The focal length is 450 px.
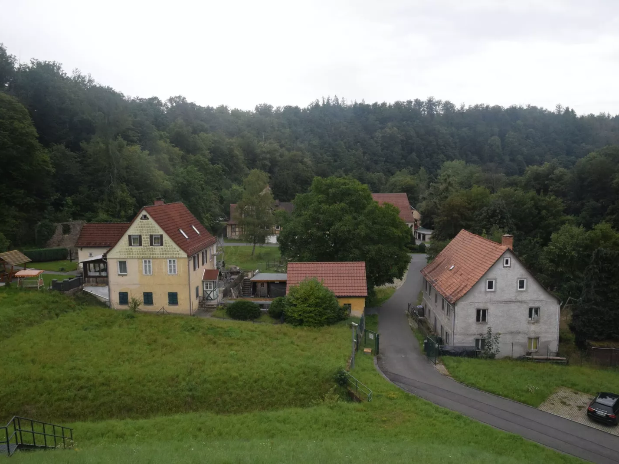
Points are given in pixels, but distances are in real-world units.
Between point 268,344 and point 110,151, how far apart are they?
38043 mm

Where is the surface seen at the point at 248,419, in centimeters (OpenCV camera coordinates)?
(-253, 778, 1872)

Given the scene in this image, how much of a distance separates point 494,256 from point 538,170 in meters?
56.2

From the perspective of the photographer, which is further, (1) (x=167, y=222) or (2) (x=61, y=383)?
(1) (x=167, y=222)

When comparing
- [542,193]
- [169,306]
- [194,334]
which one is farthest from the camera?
[542,193]

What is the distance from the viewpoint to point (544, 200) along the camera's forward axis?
55342mm

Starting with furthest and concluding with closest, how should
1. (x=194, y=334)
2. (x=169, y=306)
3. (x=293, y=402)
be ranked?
(x=169, y=306), (x=194, y=334), (x=293, y=402)

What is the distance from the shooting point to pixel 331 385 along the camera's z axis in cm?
2131

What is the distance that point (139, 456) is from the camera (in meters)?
13.8

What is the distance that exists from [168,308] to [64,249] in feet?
65.6

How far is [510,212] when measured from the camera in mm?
54030

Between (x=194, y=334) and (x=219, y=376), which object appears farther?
(x=194, y=334)

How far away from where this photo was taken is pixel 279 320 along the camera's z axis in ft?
103

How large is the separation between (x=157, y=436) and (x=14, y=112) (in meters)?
42.8

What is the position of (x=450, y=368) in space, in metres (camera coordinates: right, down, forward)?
(7.92, 7.69, 25.21)

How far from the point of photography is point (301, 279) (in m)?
33.0

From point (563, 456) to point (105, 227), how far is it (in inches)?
1445

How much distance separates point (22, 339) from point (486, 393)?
2470 cm

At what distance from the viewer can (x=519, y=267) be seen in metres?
28.1

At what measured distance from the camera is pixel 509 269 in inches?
1104

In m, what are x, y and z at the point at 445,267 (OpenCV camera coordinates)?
(10.31, 2.69, 34.05)

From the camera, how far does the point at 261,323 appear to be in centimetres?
3062
